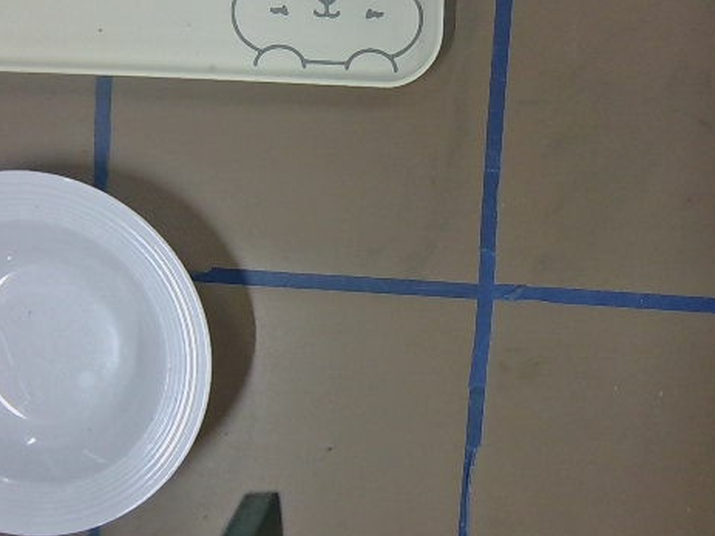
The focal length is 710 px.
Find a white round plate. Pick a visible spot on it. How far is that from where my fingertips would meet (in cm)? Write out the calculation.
Where the fingertips would meet: pixel (497, 509), depth ≈ 16.0 cm
White round plate: pixel (77, 339), depth ≈ 45.0 cm
Ahead = object depth − fingertip depth = 45.0 − 16.0 = 29.0 cm
Right of the fingertips ≈ -24.5 cm
Down from the fingertips ≈ 0.2 cm
Distance = √(ahead² + right² + down²) = √(29.0² + (-24.5)² + 0.2²) = 38.0 cm
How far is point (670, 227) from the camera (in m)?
0.451
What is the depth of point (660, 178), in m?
0.448
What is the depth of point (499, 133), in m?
0.444
